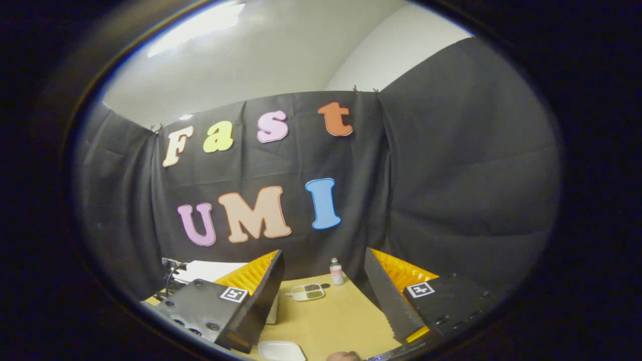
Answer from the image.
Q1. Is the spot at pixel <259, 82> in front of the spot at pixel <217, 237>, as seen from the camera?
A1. No.

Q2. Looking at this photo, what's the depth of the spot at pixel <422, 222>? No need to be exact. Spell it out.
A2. Twenty-six inches.

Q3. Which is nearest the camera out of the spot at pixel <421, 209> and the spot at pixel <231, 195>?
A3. The spot at pixel <421, 209>.

